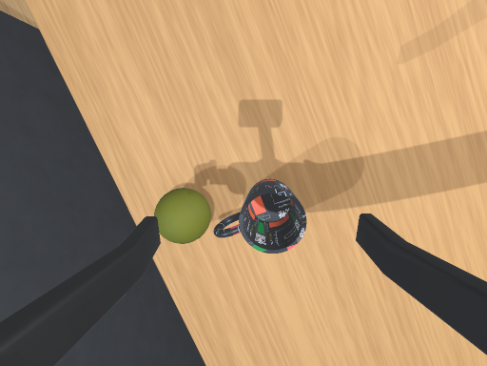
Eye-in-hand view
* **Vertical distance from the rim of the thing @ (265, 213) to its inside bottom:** 0.085 m
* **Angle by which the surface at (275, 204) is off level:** 0°
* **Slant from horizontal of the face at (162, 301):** 90°
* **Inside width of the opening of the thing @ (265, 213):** 0.065 m
